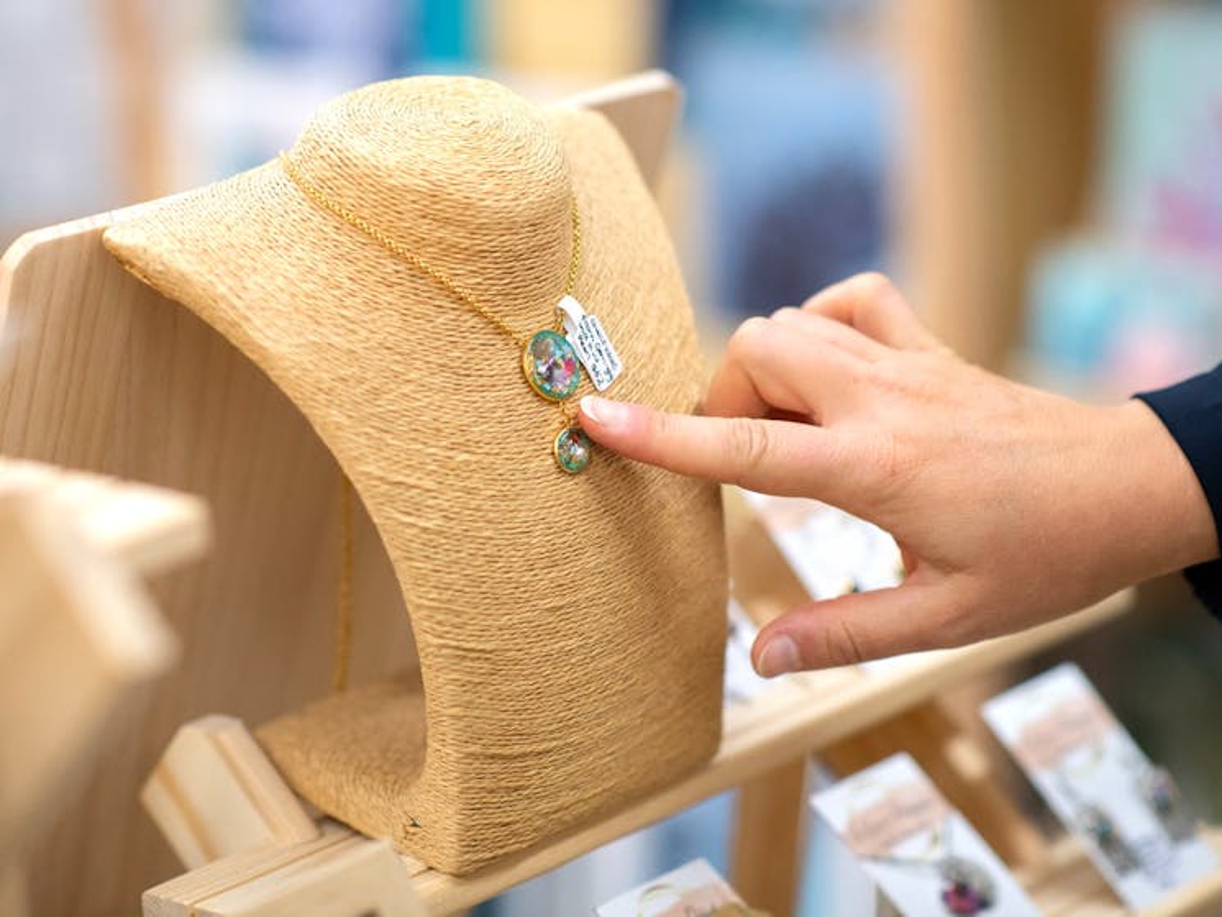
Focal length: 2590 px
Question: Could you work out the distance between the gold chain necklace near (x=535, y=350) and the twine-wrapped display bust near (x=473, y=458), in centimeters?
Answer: Roughly 4.1 centimeters.

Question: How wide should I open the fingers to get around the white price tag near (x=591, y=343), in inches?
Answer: Roughly 0.4 inches.

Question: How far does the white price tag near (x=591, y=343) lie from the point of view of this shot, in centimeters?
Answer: Roughly 77.0 centimeters.

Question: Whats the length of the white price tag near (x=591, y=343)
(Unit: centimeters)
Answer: Roughly 2.9 centimeters.

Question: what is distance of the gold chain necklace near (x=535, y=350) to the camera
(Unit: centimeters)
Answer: Roughly 75.1 centimeters.

